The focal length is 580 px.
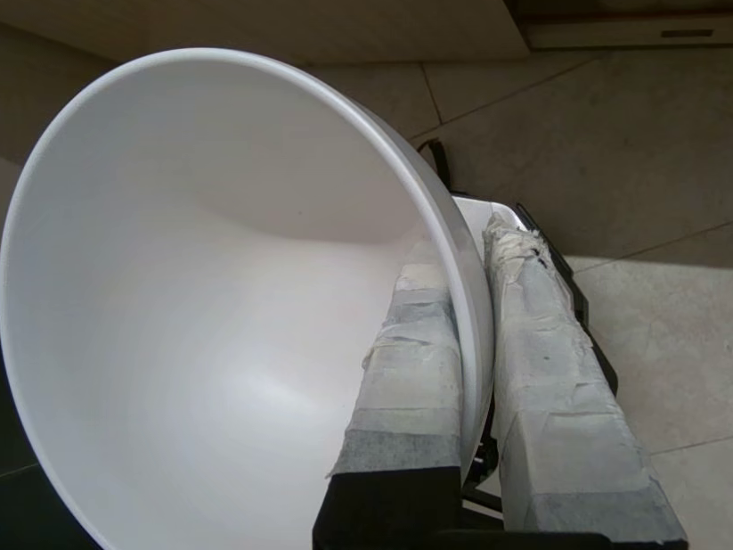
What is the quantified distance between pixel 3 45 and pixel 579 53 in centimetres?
101.5

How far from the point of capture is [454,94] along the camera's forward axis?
41.16 inches

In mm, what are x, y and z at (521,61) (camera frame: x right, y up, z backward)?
(273, 374, -987)

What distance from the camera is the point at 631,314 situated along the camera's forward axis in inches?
36.90

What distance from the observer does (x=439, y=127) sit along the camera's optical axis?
106.6cm

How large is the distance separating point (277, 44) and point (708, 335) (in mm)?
846

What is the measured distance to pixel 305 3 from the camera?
0.765 meters

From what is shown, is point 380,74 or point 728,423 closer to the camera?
point 728,423

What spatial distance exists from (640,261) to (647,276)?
28mm

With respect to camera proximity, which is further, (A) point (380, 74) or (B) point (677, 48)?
(A) point (380, 74)

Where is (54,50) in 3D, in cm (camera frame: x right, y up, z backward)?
(-59.7, 43.3, -117.7)

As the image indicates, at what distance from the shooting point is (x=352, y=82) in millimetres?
1122

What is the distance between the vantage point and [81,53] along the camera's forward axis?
4.036 feet

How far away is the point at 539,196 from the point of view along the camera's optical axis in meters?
0.996

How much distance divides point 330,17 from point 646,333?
2.306ft

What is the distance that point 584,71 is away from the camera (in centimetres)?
94.2

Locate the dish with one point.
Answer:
(210, 309)

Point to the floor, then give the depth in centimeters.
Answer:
[698,176], 87.6 centimeters
